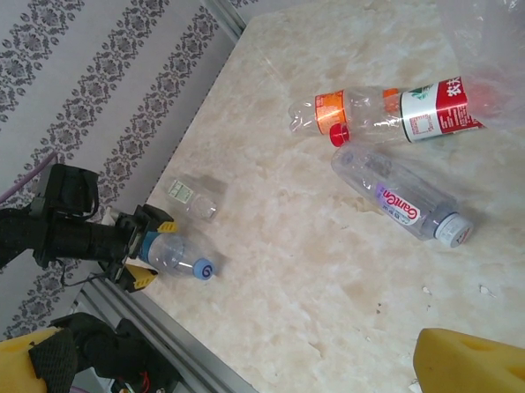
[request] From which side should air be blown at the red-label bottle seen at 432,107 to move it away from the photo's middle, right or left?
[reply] Left.
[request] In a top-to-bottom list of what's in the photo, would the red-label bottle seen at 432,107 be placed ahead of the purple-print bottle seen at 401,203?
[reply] Yes.
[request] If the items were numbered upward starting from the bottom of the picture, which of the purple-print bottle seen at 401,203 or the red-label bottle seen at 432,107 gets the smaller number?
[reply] The purple-print bottle.
